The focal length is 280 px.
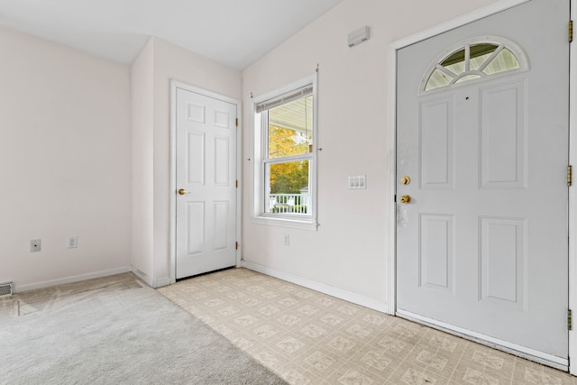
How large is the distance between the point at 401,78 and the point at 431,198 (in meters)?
0.97

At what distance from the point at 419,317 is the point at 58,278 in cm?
361

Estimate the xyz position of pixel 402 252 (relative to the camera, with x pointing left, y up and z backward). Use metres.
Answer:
(-0.90, -0.47, -2.20)

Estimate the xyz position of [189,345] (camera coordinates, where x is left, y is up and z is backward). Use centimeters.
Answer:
(64, -100, -181)

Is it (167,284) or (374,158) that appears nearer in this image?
(374,158)

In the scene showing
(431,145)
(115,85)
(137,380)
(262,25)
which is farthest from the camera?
(115,85)

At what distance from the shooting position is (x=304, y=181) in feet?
10.4

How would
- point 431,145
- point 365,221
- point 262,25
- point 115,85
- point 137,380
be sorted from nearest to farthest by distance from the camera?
1. point 137,380
2. point 431,145
3. point 365,221
4. point 262,25
5. point 115,85

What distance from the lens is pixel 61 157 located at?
3.04 metres

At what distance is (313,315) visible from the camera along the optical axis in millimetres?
2258

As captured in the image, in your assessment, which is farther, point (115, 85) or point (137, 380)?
point (115, 85)

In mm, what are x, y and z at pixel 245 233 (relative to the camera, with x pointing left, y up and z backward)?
(568, -550, -3693)

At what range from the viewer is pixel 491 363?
1.62 meters

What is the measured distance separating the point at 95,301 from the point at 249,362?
5.88ft

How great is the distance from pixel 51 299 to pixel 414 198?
131 inches

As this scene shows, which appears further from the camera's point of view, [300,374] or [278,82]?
[278,82]

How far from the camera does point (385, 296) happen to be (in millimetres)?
2289

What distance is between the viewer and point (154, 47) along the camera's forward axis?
2.96 m

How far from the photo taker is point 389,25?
7.48 feet

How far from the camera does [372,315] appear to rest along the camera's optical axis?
7.39ft

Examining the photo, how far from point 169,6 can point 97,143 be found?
1794 millimetres

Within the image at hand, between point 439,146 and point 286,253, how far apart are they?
1.90m

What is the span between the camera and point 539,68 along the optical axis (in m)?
1.65
